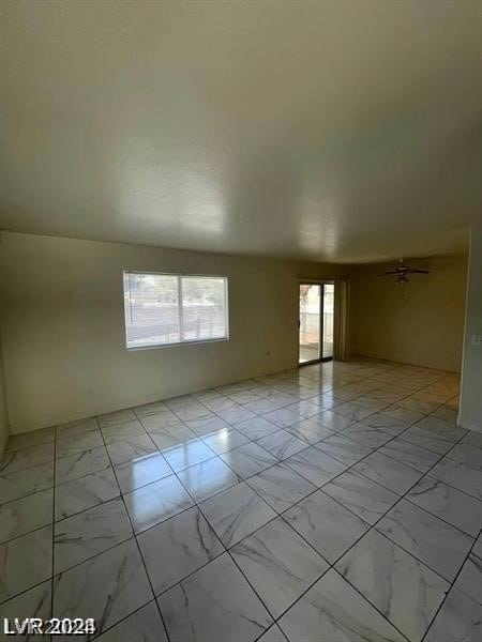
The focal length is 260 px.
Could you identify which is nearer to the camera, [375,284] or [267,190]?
[267,190]

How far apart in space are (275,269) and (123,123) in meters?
4.35

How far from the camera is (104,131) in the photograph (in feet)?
4.07

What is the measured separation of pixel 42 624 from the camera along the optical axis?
127cm

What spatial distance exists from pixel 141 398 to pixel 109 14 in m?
3.94

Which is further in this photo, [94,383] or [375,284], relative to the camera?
[375,284]

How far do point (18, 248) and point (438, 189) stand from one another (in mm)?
4178

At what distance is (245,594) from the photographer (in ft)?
4.56

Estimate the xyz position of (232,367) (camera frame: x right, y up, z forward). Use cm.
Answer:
(-15, -86, 489)

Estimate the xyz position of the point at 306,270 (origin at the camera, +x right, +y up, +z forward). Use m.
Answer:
(1.47, 1.14, 5.89)

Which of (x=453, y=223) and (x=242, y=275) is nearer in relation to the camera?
(x=453, y=223)

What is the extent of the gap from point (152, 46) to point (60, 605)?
8.07 ft

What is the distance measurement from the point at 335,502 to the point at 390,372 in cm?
422

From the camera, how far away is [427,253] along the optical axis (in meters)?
4.92

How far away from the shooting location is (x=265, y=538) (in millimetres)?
1703

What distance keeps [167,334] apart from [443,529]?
366cm

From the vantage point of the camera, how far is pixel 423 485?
7.13 feet

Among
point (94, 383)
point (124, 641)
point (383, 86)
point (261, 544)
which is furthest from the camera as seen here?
point (94, 383)

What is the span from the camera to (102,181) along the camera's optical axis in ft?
5.80

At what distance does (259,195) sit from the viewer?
201 cm

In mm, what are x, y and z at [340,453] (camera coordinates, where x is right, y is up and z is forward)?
(988, -1319, 2629)

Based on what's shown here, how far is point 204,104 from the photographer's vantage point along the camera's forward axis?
3.52ft

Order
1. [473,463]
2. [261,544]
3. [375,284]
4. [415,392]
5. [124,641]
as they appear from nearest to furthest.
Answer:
[124,641] < [261,544] < [473,463] < [415,392] < [375,284]
